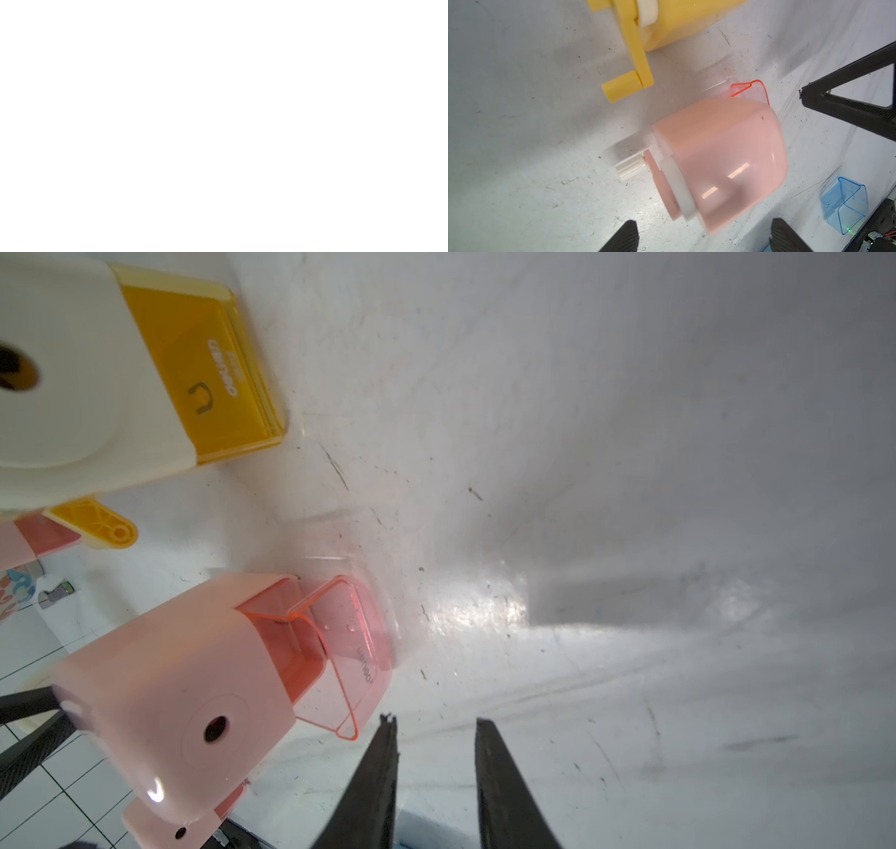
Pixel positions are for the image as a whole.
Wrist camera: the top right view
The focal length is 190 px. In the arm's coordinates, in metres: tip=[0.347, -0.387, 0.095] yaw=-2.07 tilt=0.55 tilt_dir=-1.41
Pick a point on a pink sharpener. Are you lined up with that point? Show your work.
Pink sharpener: at (721, 160)
Going straight down, the gripper lands at: (655, 171)
Offset right in the picture ≈ 0.012 m
Offset up in the picture ≈ 0.032 m
Picture right, in the arm's axes = (cos(yaw), sin(yaw)) = (cos(-2.07), sin(-2.07)) = (-0.479, -0.878)
Picture up, in the arm's axes = (-sin(yaw), cos(yaw)) = (0.878, -0.479)
Move = offset right × picture right + offset up × picture up = 0.012 × (-0.479, -0.878) + 0.032 × (0.878, -0.479) = (0.022, -0.026) m
Target = tip + move = (0.347, -0.387) + (0.022, -0.026) = (0.369, -0.413) m
Length of the move = √(0.022² + (-0.026)²) = 0.034 m
Lined up (within 0.02 m)? 0.034 ≥ 0.02, so no
